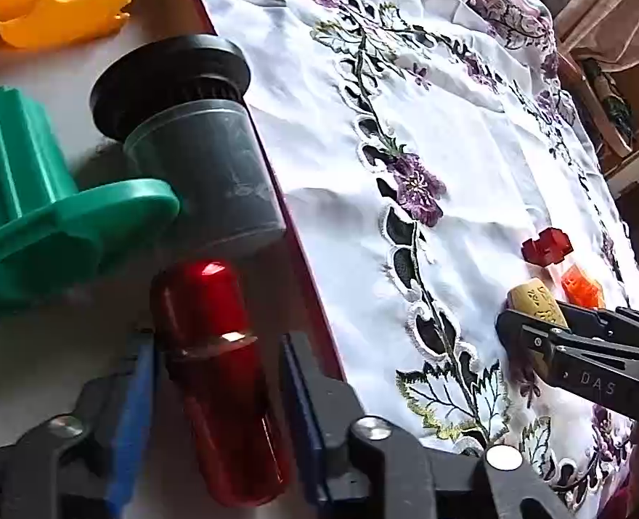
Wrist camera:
estimated 3D distance, the red canister located at (219, 371) to pixel (260, 34): 22.3 cm
pixel (260, 34) depth value: 25.2 cm
pixel (101, 36) distance from lens: 17.2 cm
distance from camera to the red canister located at (219, 371): 10.6 cm
farther object (pixel (330, 265) | pixel (173, 324)): pixel (330, 265)
